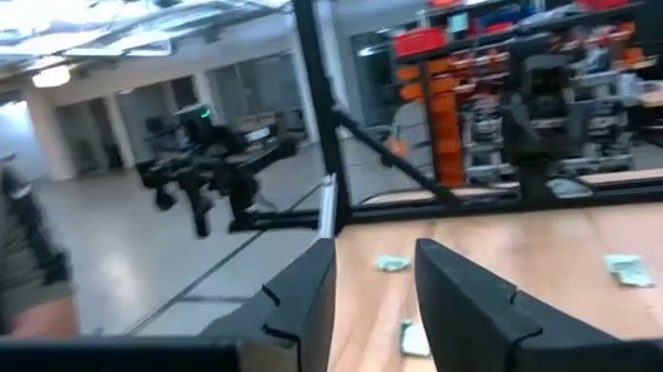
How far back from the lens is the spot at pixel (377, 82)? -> Depth: 4.63 metres.
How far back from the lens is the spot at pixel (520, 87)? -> Depth: 0.57 metres.
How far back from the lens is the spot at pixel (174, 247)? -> Depth: 3.41 metres.
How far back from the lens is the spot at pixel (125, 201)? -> Depth: 5.19 metres.
